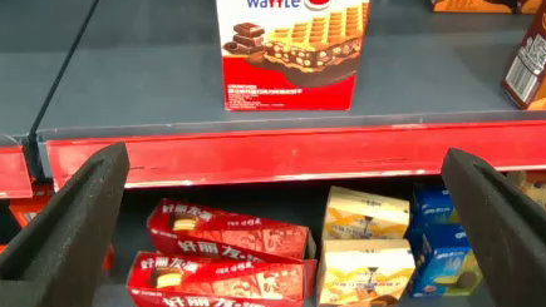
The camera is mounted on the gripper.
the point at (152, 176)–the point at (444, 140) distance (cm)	25.0
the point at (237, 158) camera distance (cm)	34.8
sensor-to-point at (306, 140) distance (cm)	34.3
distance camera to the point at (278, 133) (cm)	33.7
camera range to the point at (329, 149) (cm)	34.7
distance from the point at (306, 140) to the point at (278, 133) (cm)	2.6
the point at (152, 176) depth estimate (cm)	35.2
